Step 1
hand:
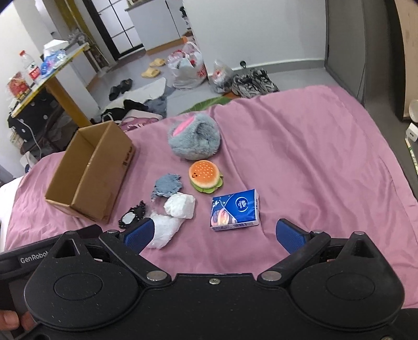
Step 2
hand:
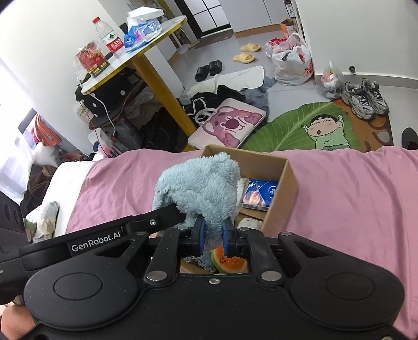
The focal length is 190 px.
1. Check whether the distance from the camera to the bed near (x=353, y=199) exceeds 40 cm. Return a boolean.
False
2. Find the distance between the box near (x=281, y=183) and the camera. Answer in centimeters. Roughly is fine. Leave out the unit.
24
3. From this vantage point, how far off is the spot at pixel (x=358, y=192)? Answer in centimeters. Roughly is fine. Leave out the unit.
27
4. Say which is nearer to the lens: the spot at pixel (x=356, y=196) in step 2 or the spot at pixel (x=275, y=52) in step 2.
spot at pixel (x=356, y=196) in step 2
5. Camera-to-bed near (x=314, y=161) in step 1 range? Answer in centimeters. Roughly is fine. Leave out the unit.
29
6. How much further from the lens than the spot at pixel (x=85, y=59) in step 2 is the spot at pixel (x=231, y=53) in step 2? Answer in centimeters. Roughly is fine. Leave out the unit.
120
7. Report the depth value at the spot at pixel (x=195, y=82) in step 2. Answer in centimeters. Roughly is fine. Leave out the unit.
169
